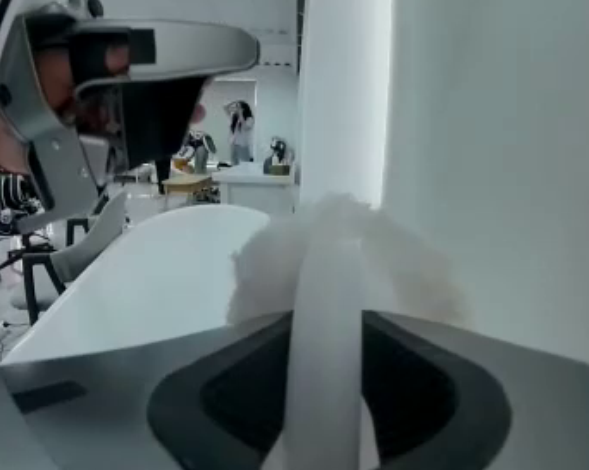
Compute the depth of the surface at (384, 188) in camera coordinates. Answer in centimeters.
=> I'd estimate 49.6 centimeters.
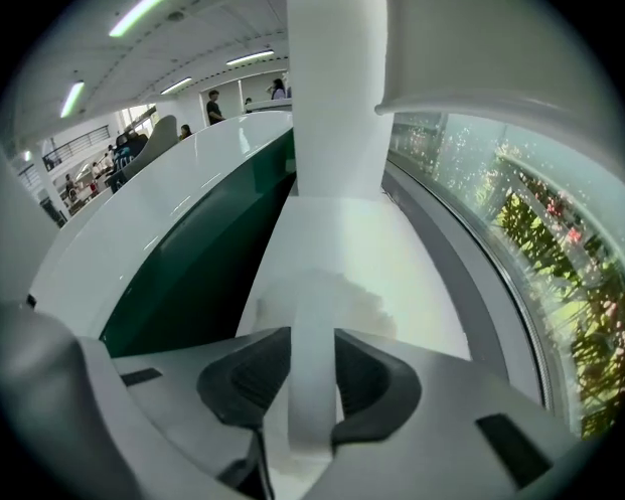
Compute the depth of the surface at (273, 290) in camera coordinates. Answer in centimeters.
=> I'd estimate 17.9 centimeters.
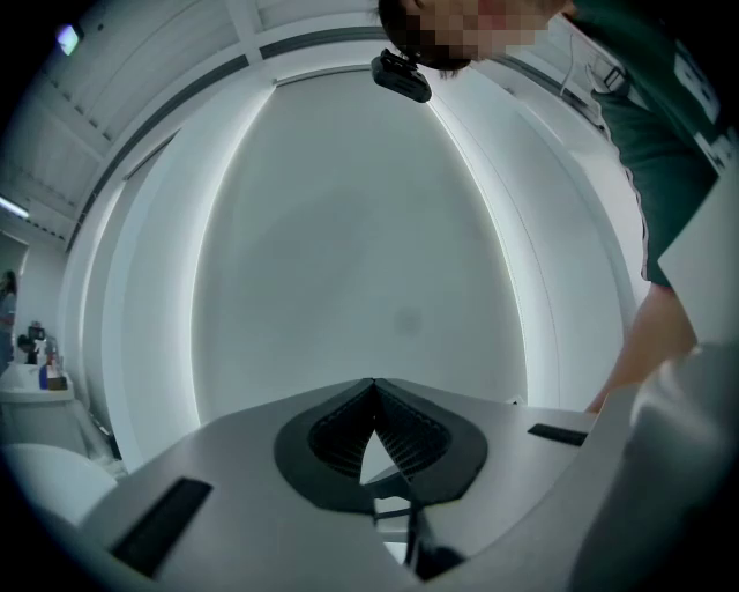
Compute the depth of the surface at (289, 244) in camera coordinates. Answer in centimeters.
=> I'd estimate 34.6 centimeters.
